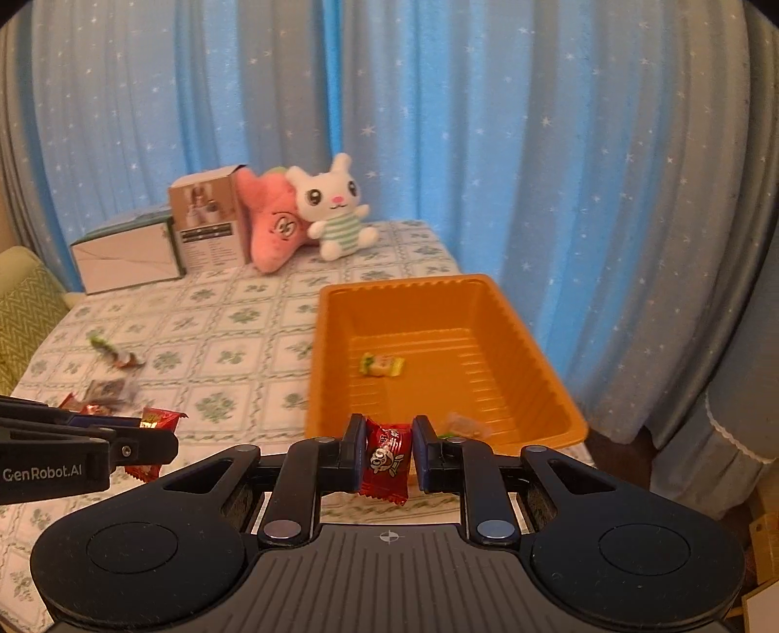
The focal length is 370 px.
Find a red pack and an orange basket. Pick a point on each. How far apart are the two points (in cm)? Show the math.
Red pack: at (388, 458), depth ≈ 12.6 cm
Orange basket: at (474, 363), depth ≈ 41.2 cm
Difference across the image ≈ 10.1 cm
Depth difference = 41.2 - 12.6 = 28.6 cm
Distance = √(difference across the image² + depth difference²) = √(10.1² + 28.6²) = 30.3 cm
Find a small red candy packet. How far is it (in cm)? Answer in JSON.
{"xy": [152, 418], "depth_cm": 16.2}
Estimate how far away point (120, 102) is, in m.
0.678
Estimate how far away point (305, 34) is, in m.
0.558
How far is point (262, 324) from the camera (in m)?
0.485
